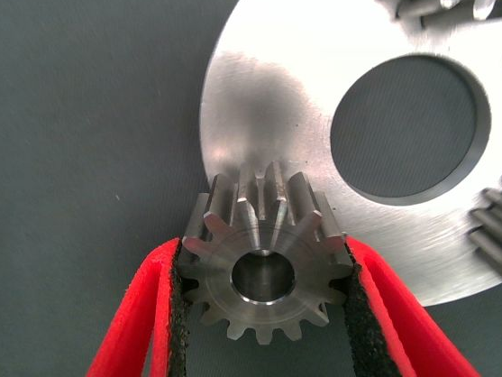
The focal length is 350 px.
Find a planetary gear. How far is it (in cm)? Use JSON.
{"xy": [273, 284], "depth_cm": 8.8}
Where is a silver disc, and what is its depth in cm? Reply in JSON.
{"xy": [309, 27], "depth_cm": 10.0}
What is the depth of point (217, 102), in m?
0.110
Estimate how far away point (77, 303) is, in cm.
15.2
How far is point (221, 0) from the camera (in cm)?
10.7
